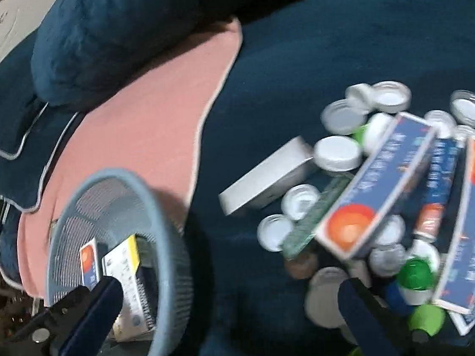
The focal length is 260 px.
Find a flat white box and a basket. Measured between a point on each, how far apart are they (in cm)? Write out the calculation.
Flat white box: pixel (268, 180), depth ≈ 21.6 cm
Basket: pixel (171, 254), depth ≈ 19.8 cm
Offset across the image ≈ 9.8 cm
Depth offset = 21.6 − 19.8 = 1.8 cm
Total distance = √(offset across the image² + depth offset²) = √(9.8² + 1.8²) = 10.0 cm
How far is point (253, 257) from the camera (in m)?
0.237
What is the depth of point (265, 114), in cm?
28.2
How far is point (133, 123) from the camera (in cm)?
42.5
